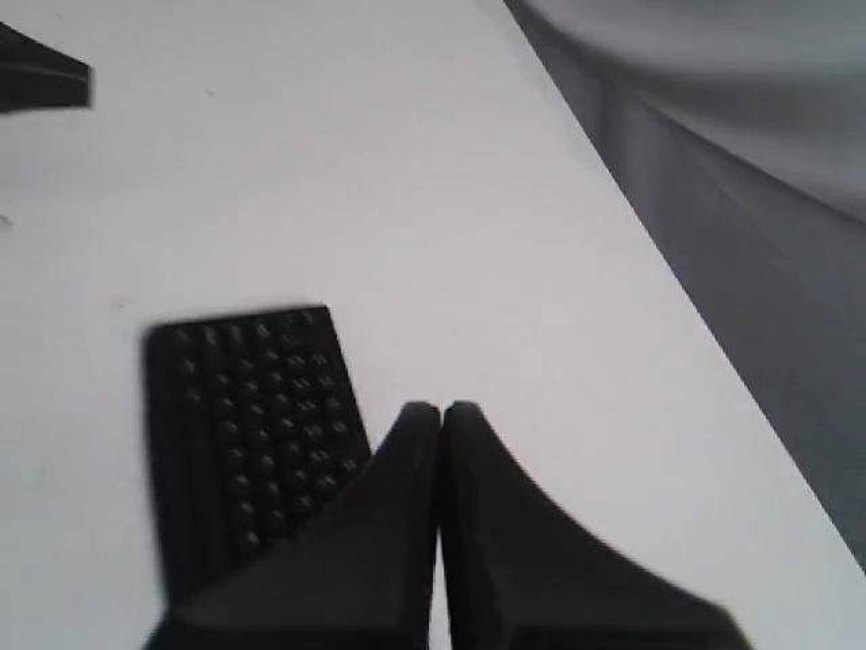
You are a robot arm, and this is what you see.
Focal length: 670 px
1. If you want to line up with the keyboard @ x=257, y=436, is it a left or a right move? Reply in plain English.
From the hand's current position, the keyboard is to the left.
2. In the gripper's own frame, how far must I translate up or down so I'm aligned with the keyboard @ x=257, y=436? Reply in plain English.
The up/down move of the end effector in its own frame that lines it up with the keyboard @ x=257, y=436 is 18.4cm down.
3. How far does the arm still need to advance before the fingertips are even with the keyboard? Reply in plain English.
The axial distance from the jaws to the keyboard is 31.2cm.
